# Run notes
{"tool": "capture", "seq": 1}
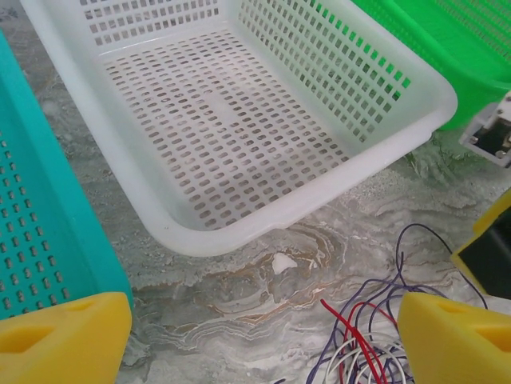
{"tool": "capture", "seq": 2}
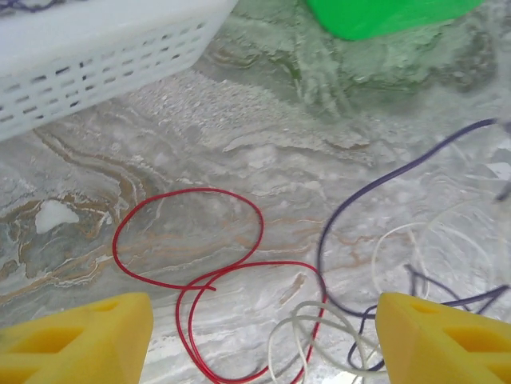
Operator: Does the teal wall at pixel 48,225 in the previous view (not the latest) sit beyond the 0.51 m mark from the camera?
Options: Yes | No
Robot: No
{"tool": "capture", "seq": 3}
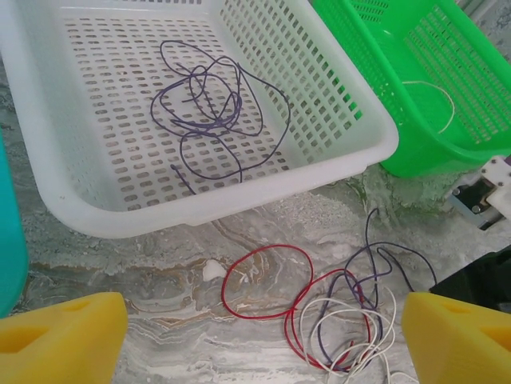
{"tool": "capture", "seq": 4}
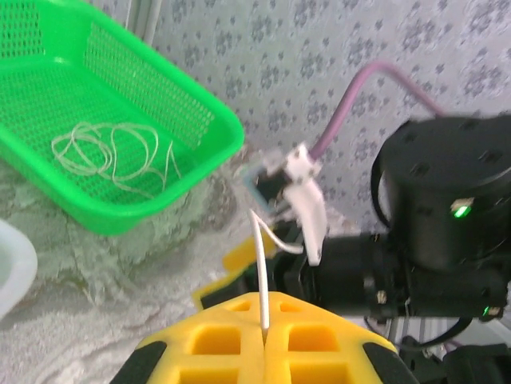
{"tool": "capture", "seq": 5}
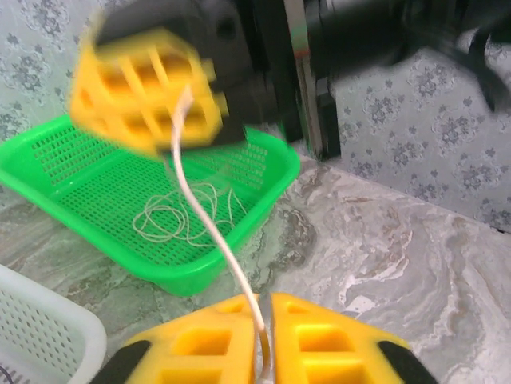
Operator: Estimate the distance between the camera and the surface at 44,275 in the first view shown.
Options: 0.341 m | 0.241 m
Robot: 0.241 m
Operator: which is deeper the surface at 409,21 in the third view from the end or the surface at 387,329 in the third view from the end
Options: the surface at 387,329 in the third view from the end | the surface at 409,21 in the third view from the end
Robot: the surface at 409,21 in the third view from the end
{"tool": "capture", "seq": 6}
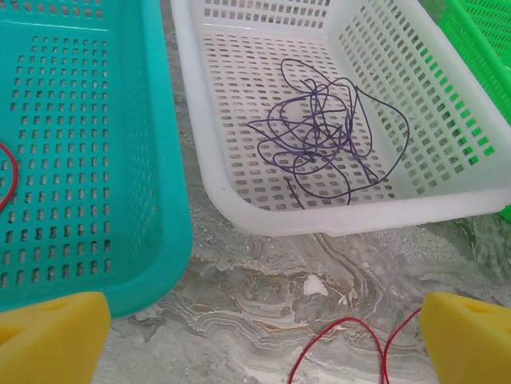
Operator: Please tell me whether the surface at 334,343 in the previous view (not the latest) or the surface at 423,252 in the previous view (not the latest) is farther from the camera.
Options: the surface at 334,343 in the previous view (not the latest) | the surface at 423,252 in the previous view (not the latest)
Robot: the surface at 423,252 in the previous view (not the latest)
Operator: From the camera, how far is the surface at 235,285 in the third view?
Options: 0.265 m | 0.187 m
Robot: 0.265 m
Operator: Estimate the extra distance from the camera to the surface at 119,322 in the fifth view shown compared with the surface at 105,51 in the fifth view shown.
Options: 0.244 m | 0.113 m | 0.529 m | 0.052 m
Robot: 0.244 m
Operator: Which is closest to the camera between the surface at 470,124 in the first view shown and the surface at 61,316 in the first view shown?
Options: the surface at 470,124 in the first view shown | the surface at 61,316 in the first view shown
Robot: the surface at 61,316 in the first view shown
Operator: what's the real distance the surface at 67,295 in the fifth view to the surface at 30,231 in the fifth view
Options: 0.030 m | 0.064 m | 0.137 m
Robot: 0.137 m
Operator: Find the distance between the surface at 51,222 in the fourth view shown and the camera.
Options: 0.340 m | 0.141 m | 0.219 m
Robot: 0.340 m
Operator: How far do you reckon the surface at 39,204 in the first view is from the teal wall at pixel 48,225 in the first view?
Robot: 0.023 m
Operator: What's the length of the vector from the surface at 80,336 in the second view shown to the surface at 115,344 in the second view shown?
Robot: 0.010 m
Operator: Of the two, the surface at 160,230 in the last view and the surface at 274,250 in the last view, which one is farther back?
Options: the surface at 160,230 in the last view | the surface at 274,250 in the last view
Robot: the surface at 274,250 in the last view
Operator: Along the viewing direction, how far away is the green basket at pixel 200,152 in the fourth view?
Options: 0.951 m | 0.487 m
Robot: 0.487 m
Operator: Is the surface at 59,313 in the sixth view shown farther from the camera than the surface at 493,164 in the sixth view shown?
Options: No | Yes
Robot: No
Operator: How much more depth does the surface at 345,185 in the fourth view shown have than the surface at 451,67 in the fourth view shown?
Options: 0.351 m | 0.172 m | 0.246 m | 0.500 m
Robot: 0.172 m
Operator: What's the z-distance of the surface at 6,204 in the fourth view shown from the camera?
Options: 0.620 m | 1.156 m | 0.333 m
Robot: 0.333 m
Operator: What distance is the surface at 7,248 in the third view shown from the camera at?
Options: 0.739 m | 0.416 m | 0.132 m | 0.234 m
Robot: 0.132 m
